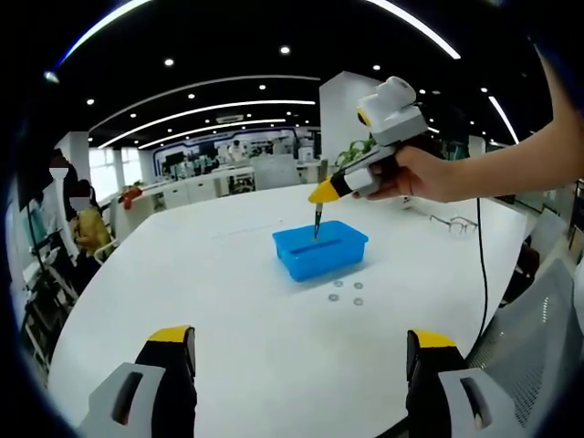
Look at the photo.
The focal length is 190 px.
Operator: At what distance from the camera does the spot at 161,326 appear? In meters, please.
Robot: approx. 0.230 meters
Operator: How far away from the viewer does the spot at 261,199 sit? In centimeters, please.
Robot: approx. 91.2 centimeters
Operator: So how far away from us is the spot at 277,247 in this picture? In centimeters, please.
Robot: approx. 38.2 centimeters
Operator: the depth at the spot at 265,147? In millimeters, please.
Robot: approx. 4801 millimeters
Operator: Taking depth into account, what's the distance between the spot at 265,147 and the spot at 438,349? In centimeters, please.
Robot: approx. 545.6 centimeters
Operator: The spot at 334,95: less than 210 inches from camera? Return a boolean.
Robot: true
